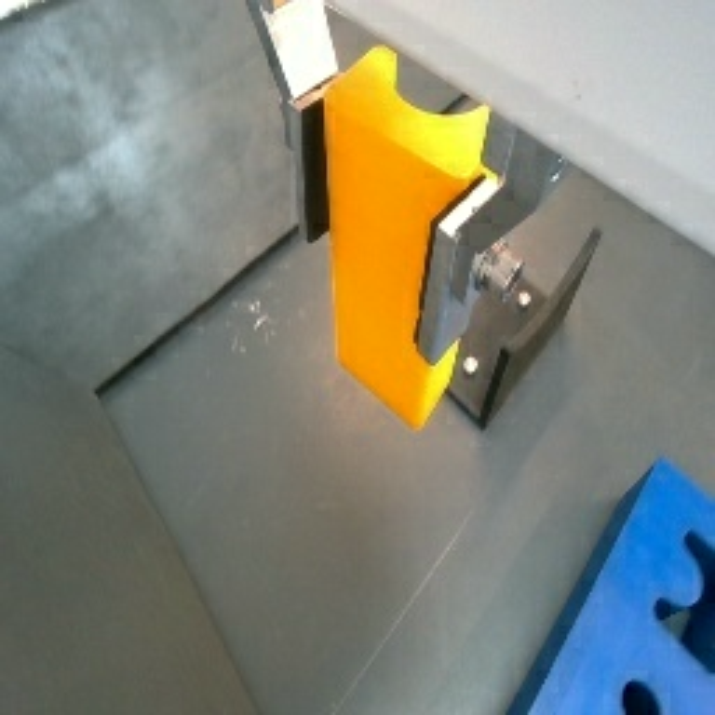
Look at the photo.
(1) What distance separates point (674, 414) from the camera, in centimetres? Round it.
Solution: 34 cm.
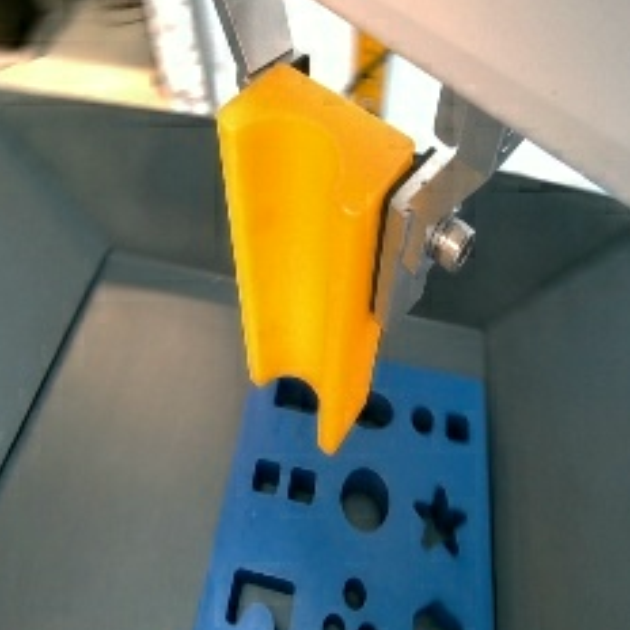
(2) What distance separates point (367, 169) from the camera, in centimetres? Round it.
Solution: 11 cm.
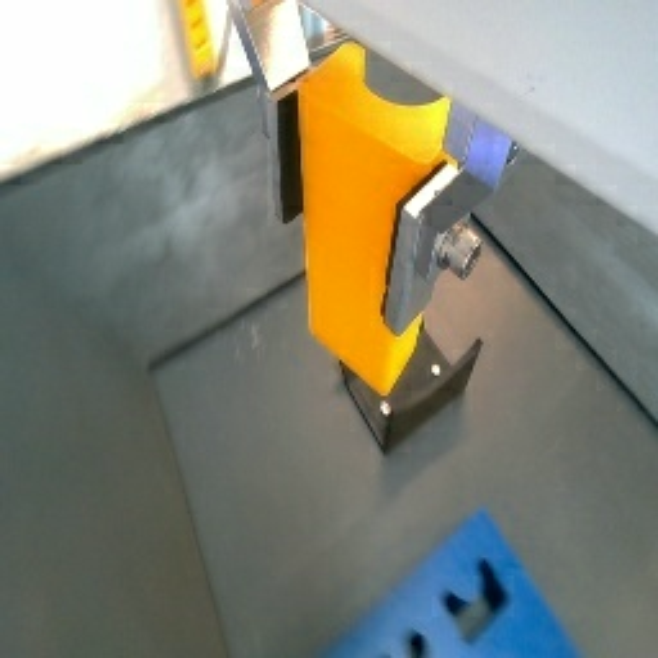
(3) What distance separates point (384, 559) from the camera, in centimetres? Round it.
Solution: 40 cm.
